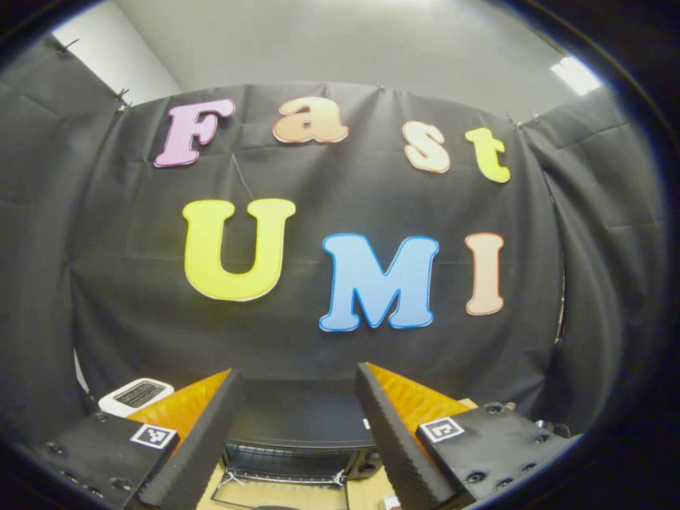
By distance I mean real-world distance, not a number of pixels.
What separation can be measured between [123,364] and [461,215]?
4.483 ft

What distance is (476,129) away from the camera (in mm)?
890

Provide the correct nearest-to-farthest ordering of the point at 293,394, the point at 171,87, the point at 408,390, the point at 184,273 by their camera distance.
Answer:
the point at 408,390
the point at 293,394
the point at 184,273
the point at 171,87

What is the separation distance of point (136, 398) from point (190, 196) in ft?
2.356

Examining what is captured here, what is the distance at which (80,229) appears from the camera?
56.2 centimetres

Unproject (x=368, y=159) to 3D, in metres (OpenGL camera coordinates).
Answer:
(0.107, 0.365, -0.795)

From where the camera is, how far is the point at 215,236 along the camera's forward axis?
0.688 metres

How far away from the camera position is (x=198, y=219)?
68.8cm

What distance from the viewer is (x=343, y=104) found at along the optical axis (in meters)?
0.814

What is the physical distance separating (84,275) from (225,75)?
2.474 meters

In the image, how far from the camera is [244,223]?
71.7 cm

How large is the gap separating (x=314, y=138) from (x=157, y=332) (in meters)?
0.907

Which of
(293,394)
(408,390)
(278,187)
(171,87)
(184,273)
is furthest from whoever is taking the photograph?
(171,87)

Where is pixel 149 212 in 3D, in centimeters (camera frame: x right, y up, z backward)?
(-63.5, 17.1, -66.3)

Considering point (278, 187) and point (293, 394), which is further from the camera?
point (278, 187)

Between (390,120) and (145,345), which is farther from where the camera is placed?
(390,120)

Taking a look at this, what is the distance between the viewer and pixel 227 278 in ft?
2.199

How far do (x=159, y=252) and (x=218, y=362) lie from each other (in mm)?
442

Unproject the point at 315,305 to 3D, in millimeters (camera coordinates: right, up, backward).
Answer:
(-66, -162, -698)

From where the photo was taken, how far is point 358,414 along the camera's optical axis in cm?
44.8

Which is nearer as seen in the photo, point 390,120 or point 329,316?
point 329,316

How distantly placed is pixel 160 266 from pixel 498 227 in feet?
3.942

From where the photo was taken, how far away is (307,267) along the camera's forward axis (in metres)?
0.714
